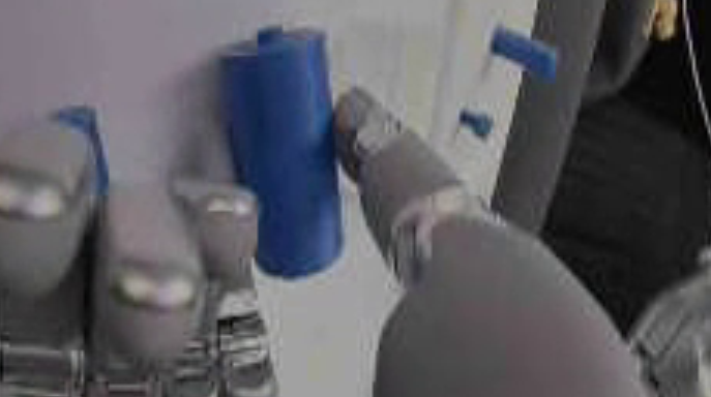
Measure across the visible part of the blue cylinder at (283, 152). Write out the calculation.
Actual size ≈ 3.1 cm
Edges: (235, 157), (334, 148)
Size in pixels = sqrt((334 - 235)^2 + (157 - 148)^2) = 99 px
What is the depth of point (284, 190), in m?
0.130
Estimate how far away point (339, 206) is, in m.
0.142
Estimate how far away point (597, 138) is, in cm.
181.0
